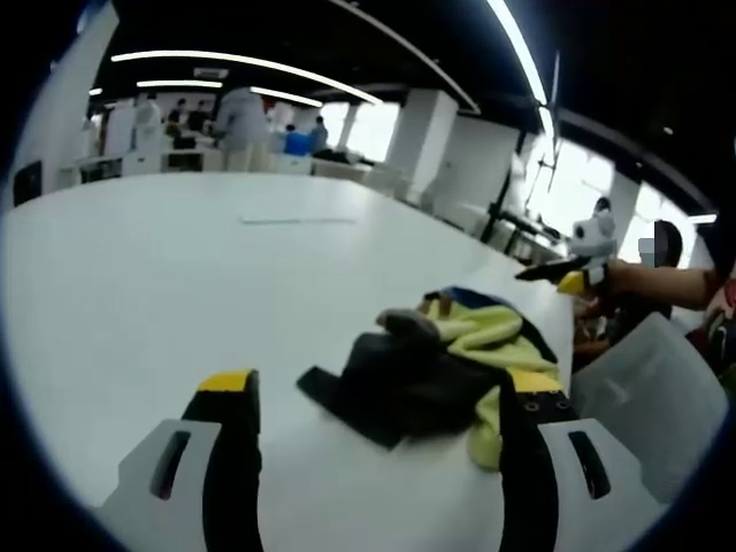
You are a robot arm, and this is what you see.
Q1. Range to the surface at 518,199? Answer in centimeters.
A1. 98.9 centimeters

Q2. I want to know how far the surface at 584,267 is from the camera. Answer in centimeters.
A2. 28.6 centimeters

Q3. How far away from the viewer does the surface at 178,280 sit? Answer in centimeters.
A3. 21.3 centimeters

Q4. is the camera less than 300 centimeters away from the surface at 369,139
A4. No

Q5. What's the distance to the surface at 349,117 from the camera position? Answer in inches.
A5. 201.8 inches

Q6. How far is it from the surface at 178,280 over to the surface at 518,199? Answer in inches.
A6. 48.6 inches

